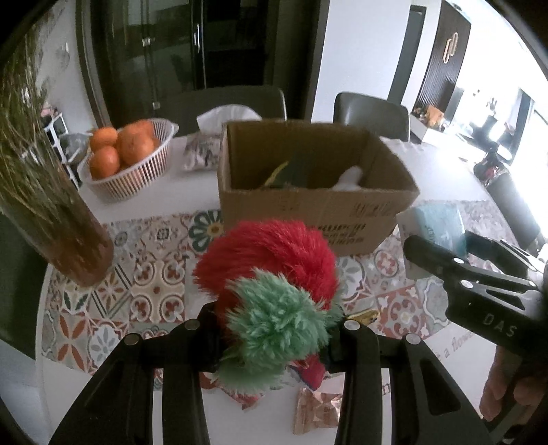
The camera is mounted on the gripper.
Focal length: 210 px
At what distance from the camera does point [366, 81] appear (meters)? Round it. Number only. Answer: 1.08
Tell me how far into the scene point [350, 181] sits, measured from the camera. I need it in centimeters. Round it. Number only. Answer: 32
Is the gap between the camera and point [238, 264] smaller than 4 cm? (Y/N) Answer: N
